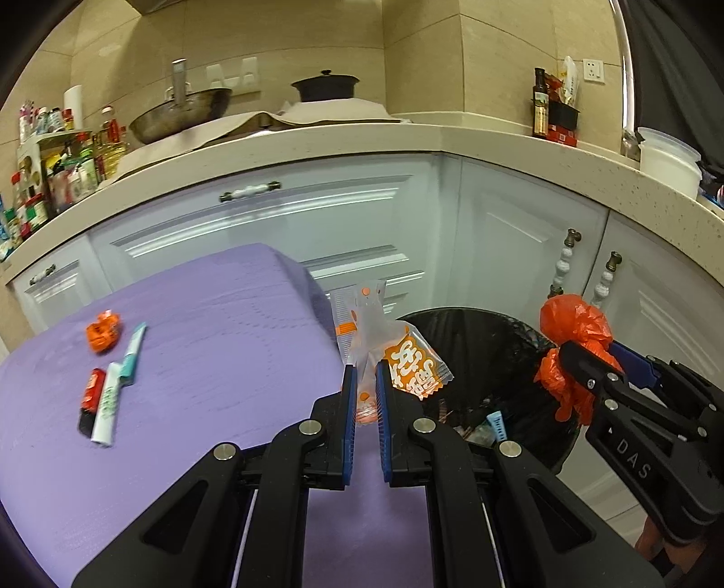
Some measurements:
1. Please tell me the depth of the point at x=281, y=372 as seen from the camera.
About 208 mm.
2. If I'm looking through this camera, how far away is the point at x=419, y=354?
That's 139 mm.
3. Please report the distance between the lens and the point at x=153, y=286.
Looks like 329 mm.
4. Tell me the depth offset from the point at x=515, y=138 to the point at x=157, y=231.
The point at x=157, y=231 sits 97 mm further back.
